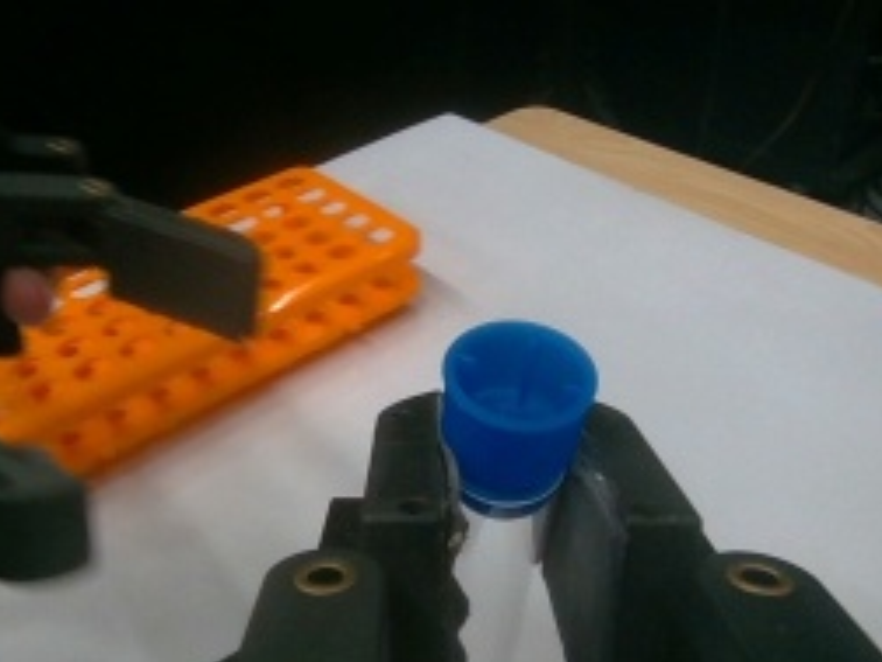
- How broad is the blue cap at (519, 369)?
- 1.3 cm
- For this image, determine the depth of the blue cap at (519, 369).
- 7.6 cm
